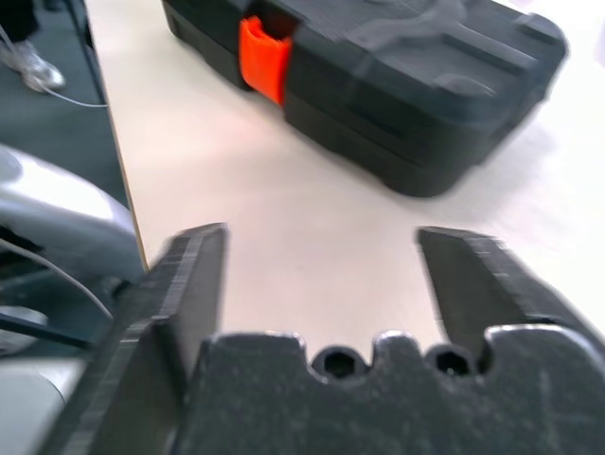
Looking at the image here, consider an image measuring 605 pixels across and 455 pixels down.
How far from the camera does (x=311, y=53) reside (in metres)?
0.18

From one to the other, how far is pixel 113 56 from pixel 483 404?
283mm

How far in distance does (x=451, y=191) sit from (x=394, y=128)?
5.4cm

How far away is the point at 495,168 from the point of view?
219mm

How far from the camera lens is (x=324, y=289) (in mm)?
161

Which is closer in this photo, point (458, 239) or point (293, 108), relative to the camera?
point (458, 239)

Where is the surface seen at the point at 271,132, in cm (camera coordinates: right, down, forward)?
(-1.8, -5.6, 21.8)

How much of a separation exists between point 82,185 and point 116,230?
6.5cm

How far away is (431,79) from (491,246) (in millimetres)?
113

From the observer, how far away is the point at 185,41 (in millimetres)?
261

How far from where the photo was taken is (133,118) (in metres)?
0.21

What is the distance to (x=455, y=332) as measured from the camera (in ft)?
0.29

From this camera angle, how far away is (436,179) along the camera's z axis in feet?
0.62

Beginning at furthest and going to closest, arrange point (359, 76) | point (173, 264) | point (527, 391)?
1. point (359, 76)
2. point (173, 264)
3. point (527, 391)

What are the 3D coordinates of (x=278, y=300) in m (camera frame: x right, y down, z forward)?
(-0.010, 0.030, 0.156)

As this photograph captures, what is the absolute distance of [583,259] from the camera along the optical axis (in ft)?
0.61

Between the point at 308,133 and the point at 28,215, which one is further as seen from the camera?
the point at 28,215

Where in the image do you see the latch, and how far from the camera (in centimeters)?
(261, 57), 20.0 centimeters
